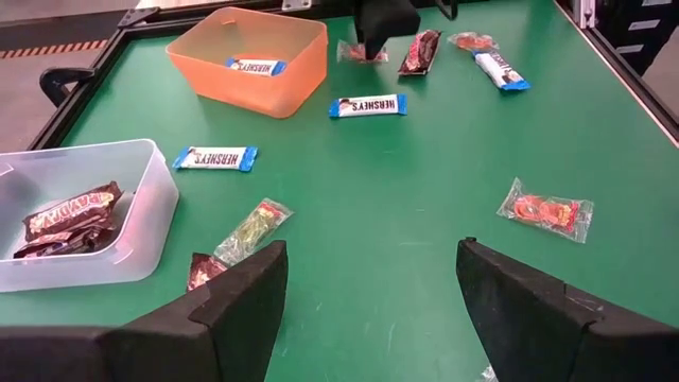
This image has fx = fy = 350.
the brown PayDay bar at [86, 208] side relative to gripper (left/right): Left.
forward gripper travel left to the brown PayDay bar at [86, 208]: 0.218 meters.
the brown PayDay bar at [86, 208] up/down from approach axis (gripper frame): Down: 0.074 meters.
